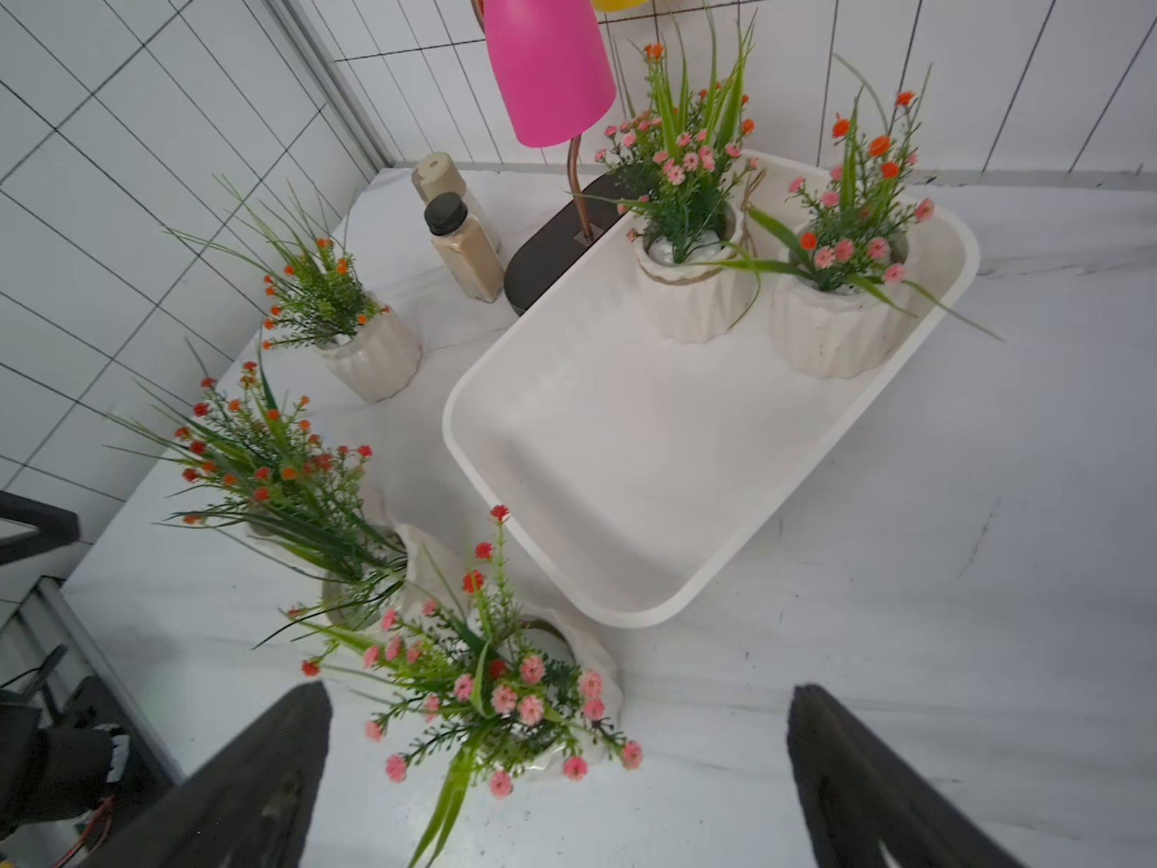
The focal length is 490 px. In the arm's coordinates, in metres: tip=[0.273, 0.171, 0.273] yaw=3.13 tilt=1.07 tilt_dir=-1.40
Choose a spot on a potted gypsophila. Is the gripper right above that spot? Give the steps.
Potted gypsophila: at (505, 685)
Where the gripper would land: (690, 754)
Error right in the picture ~ -0.061 m
Error up in the picture ~ 0.020 m
Picture right, in the arm's axes = (cos(yaw), sin(yaw)) = (cos(3.13), sin(3.13)) = (-1.000, 0.012)
Picture up, in the arm's axes = (-sin(yaw), cos(yaw)) = (-0.012, -1.000)
Move = error right * picture right + error up * picture up = -0.061 * (-1.000, 0.012) + 0.020 * (-0.012, -1.000) = (0.061, -0.021) m
Goal = tip + move = (0.273, 0.171) + (0.061, -0.021) = (0.334, 0.150) m
Length of the move = sqrt(0.061**2 + (-0.021)**2) = 0.065 m
Lined up (within 0.02 m)? 0.065 >= 0.02, so no
